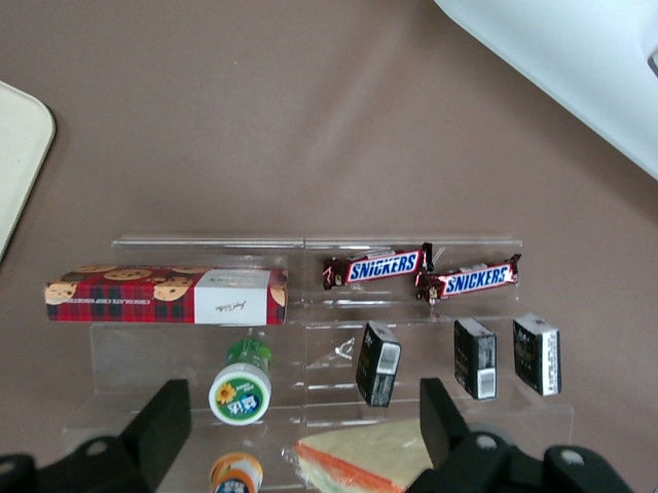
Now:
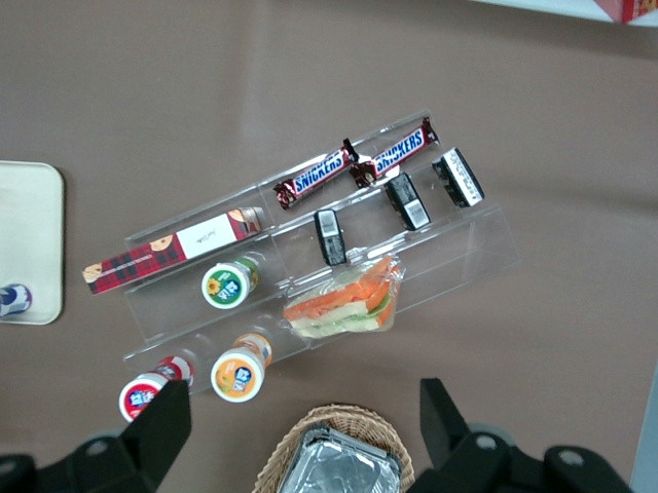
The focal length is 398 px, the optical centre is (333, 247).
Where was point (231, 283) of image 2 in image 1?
[250, 398]
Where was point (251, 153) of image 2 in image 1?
[309, 201]
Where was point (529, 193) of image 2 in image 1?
[571, 362]
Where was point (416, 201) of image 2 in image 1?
[492, 370]
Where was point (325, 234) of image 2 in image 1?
[380, 370]
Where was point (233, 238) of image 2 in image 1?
[263, 322]
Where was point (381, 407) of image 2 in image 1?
out of view
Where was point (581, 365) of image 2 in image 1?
out of view
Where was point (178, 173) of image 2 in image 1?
[211, 185]
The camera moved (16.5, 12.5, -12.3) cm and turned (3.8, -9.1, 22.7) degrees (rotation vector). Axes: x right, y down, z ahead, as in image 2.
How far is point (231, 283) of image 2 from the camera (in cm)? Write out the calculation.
In image 1: (250, 398)
Lens distortion: small
Without the rotation = (250, 398) rotated by (-3.8, 9.1, -22.7) degrees = (382, 436)
Disparity in y = 436 - 283 = 153 px
Pixels from centre = 436 - 247 = 189 px
Depth = (focal length * move down - pixels from centre * move ahead) / disparity = (398 * 12.5 - 189 * (-12.3)) / 153 = (4975 - (-2324.7)) / 153 = 7299.7 / 153 = 47.7 cm
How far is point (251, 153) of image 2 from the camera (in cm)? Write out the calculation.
In image 1: (309, 201)
Lens distortion: small
Without the rotation = (309, 201) rotated by (-3.8, 9.1, -22.7) degrees = (360, 227)
Disparity in x = 360 - 251 = 109 px
Pixels from centre = 360 - 333 = 27 px
Depth = (focal length * move right - pixels from centre * move ahead) / disparity = (398 * 16.5 - 27 * (-12.3)) / 109 = (6567 - (-332.1)) / 109 = 6899.1 / 109 = 63.3 cm
